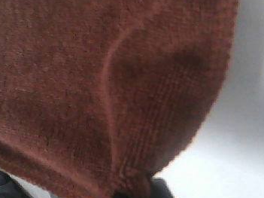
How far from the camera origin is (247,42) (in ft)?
0.333

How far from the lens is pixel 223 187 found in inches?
5.29

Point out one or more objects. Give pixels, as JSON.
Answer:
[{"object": "towel", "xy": [70, 56]}]

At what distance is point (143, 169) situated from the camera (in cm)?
10.4

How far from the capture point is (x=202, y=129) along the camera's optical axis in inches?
4.99

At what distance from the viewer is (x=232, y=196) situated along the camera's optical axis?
13.4 centimetres

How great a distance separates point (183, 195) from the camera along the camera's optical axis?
0.151 metres

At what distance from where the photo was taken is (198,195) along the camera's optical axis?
14.5 centimetres

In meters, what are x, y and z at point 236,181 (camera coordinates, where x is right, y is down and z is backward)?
(0.036, 0.028, -0.129)

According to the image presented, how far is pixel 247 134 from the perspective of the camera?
4.59 inches
